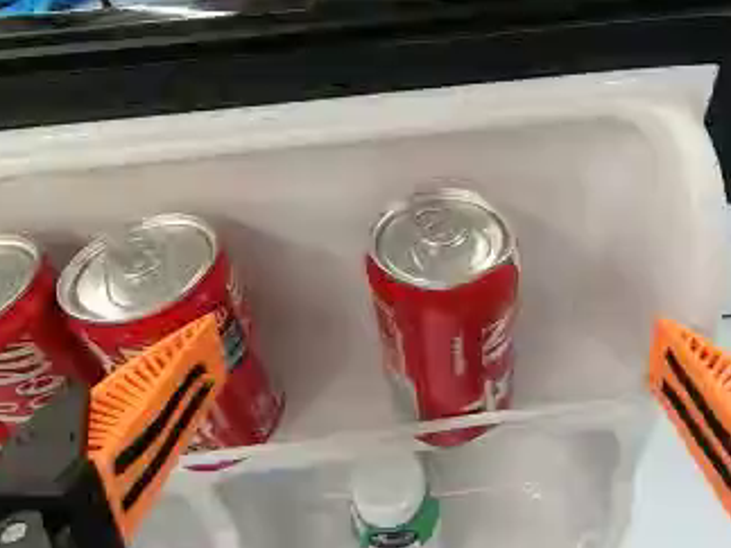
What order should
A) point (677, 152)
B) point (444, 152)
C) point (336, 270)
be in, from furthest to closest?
point (336, 270) > point (444, 152) > point (677, 152)

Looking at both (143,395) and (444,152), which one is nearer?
(143,395)

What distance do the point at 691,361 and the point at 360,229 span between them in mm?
129

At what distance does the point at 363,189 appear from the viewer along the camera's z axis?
0.21 m

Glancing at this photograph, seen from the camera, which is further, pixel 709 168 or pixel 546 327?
pixel 546 327

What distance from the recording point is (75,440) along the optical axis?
0.427 ft

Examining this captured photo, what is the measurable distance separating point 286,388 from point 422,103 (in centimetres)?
14.9

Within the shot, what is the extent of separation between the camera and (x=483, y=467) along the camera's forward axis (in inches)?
14.09

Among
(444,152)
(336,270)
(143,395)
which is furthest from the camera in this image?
(336,270)

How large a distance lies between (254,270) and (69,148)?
0.08 metres

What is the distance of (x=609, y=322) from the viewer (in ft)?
0.79

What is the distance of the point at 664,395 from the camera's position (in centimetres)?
16.6

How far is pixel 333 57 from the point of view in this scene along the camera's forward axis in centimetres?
18.0

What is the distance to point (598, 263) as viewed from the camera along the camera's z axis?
0.23 m

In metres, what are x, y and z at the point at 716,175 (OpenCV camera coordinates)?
(0.118, -0.033, 0.166)

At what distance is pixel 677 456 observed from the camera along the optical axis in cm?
84.5

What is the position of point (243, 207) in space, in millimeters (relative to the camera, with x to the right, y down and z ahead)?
(-47, -27, 218)

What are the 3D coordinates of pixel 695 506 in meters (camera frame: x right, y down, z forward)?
(0.495, 0.347, 0.792)

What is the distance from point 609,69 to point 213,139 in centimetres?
14.4

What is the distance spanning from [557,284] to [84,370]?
19.6cm

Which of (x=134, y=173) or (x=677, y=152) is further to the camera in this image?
(x=134, y=173)

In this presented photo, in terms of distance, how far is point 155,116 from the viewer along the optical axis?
0.20 m

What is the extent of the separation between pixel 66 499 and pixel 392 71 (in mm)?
146
